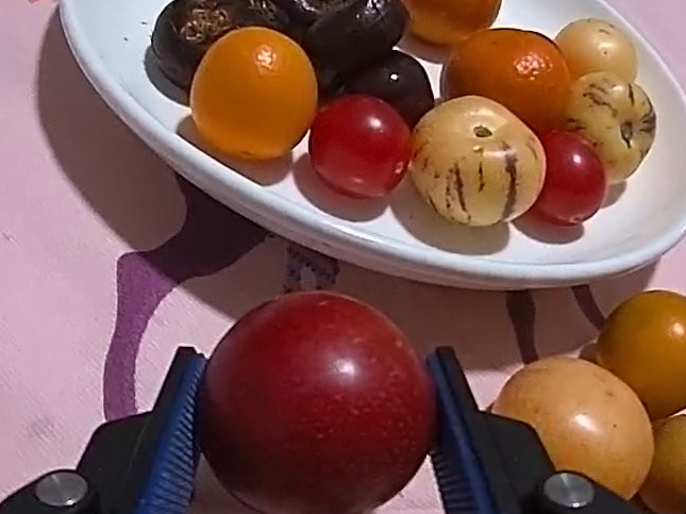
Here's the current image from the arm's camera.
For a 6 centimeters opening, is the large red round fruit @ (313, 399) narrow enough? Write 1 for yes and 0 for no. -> 1
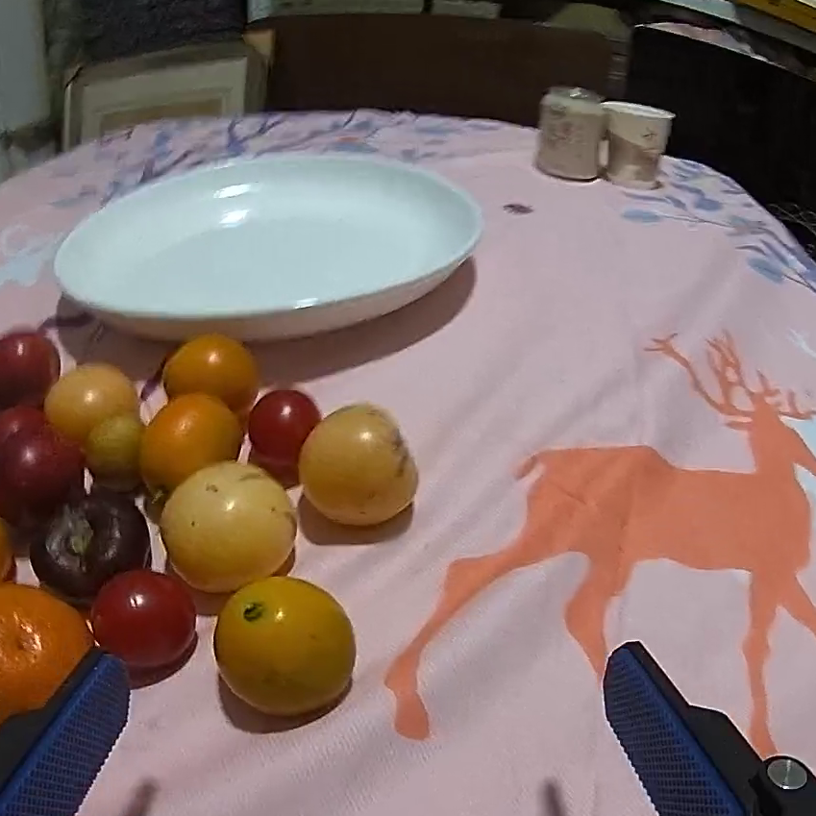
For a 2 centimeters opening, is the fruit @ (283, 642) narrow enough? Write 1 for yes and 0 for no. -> 0
